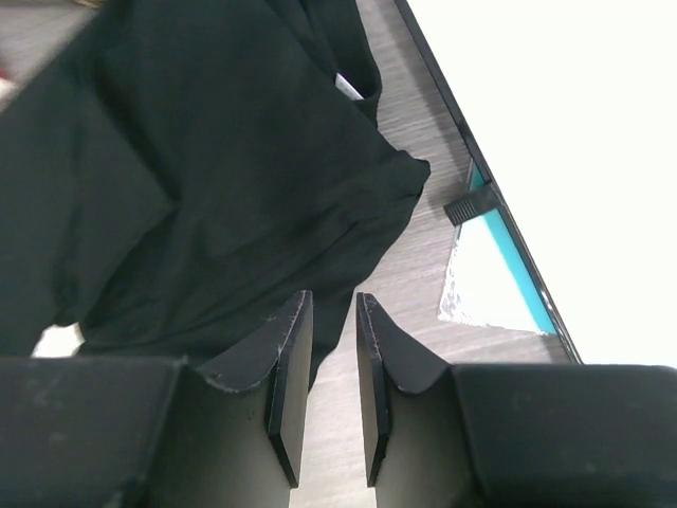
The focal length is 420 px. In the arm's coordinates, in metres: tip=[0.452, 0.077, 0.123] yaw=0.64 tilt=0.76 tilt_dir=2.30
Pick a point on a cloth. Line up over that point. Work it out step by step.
Cloth: pixel (194, 175)
Where the gripper would land: (347, 266)
Offset right in the picture ≈ -0.089 m
Offset up in the picture ≈ 0.051 m
Picture right, in the arm's axes = (cos(yaw), sin(yaw)) = (cos(0.64), sin(0.64)) = (0.802, 0.597)
Picture up, in the arm's axes = (-sin(yaw), cos(yaw)) = (-0.597, 0.802)
Move = offset right × picture right + offset up × picture up = -0.089 × (0.802, 0.597) + 0.051 × (-0.597, 0.802) = (-0.102, -0.012) m
Goal = tip + move = (0.452, 0.077) + (-0.102, -0.012) = (0.350, 0.065) m
Distance to move = √((-0.102)² + (-0.012)²) = 0.103 m
Lined up to begin with (within 0.02 m)? 0.103 ≥ 0.02, so no
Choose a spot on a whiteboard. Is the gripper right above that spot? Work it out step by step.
Whiteboard: pixel (563, 85)
Where the gripper would land: (347, 266)
Offset right in the picture ≈ 0.103 m
Offset up in the picture ≈ 0.094 m
Picture right, in the arm's axes = (cos(yaw), sin(yaw)) = (cos(0.64), sin(0.64)) = (0.802, 0.597)
Picture up, in the arm's axes = (-sin(yaw), cos(yaw)) = (-0.597, 0.802)
Move = offset right × picture right + offset up × picture up = 0.103 × (0.802, 0.597) + 0.094 × (-0.597, 0.802) = (0.026, 0.137) m
Goal = tip + move = (0.452, 0.077) + (0.026, 0.137) = (0.478, 0.214) m
Distance to move = √(0.026² + 0.137²) = 0.139 m
Lined up (within 0.02 m)? 0.139 ≥ 0.02, so no
